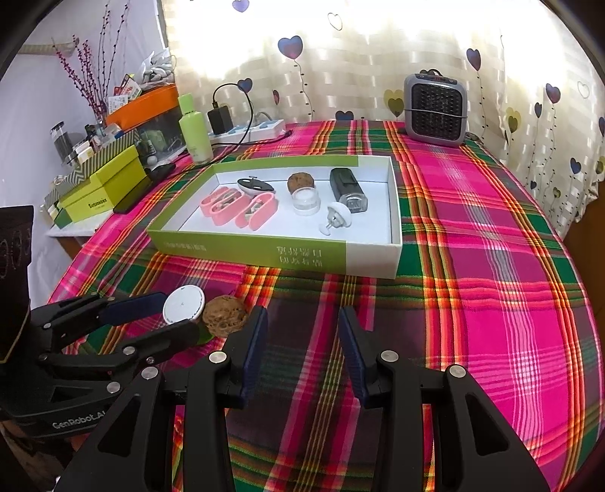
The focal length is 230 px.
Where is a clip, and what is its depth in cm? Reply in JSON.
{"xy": [263, 205], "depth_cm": 22.6}
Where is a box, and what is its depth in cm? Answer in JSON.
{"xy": [366, 248], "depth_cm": 14.7}
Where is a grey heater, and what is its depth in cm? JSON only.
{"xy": [435, 100], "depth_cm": 27.9}
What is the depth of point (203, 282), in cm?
19.2
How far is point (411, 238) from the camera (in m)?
0.187
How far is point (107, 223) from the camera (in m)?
0.342
